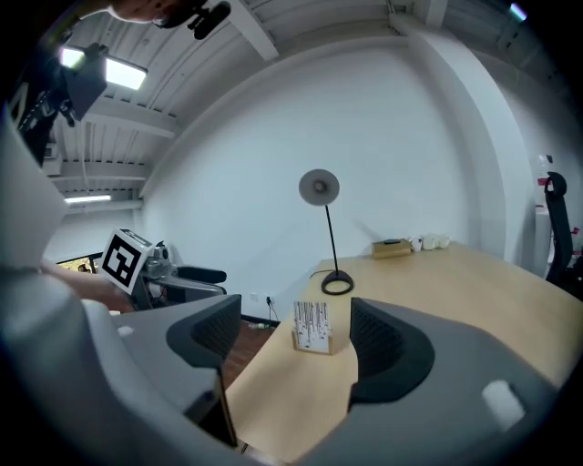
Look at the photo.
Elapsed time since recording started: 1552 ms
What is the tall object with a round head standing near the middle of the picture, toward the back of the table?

It is a desk lamp with a round base.

How much depth separates pixel 349,347 from pixel 283,204 (inches)?

31.4 inches

How much farther than pixel 379,327 is pixel 337,247 from the camera (inches)?

35.4 inches

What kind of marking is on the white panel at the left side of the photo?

A black-and-white square fiducial marker

Length of the straight line joining the card stand seen at 311,329 and pixel 349,347 (inches)?

4.1 inches

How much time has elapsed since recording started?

1552 ms

How far off is pixel 383,140 from pixel 283,204 (inches)?

33.4 inches

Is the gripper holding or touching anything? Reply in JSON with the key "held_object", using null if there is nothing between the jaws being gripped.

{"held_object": null}

